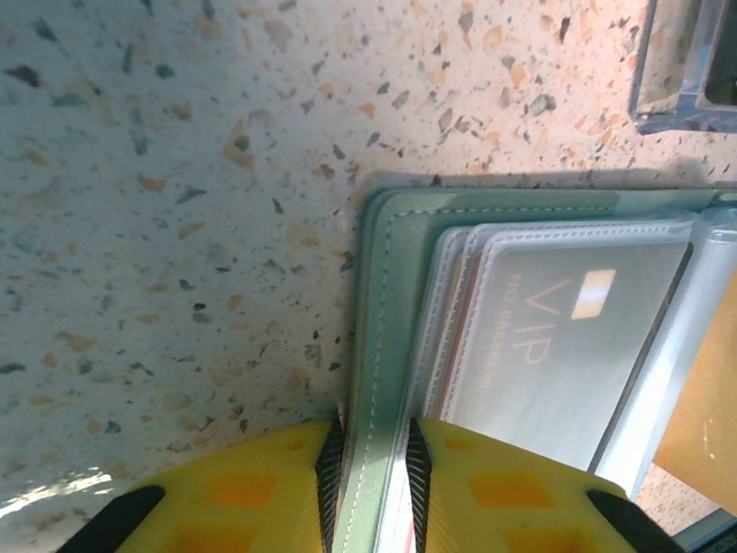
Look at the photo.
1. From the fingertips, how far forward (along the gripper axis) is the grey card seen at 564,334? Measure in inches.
0.6 in along the approach axis.
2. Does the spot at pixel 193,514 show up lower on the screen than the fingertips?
Yes.
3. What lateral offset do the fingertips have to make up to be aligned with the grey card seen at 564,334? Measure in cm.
Just about 4.1 cm to the right.
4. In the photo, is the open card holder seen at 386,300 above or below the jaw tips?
The open card holder seen at 386,300 appears above the jaw tips in the photo.
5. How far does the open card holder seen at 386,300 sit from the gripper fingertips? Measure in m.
Around 0.033 m to the open card holder seen at 386,300.
